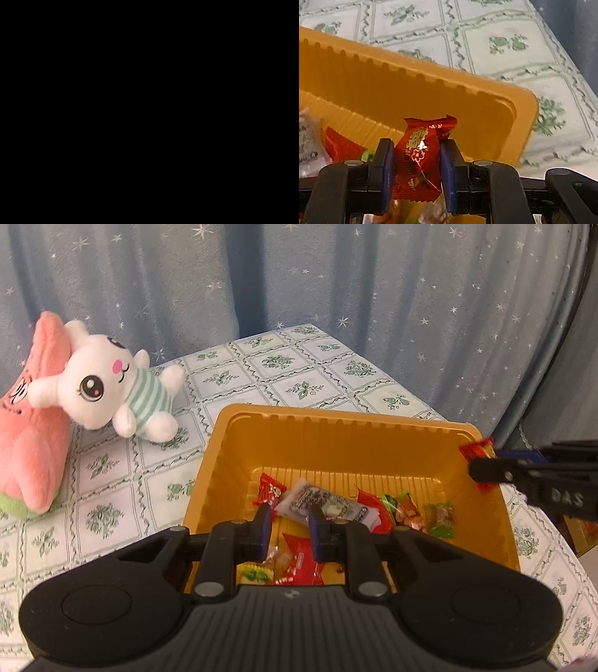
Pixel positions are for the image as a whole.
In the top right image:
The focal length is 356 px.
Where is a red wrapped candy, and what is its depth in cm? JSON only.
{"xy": [422, 147], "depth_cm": 13.4}
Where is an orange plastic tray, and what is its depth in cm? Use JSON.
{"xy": [369, 53], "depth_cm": 26.8}
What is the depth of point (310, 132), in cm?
26.6
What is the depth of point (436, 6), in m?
0.411
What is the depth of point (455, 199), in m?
0.093
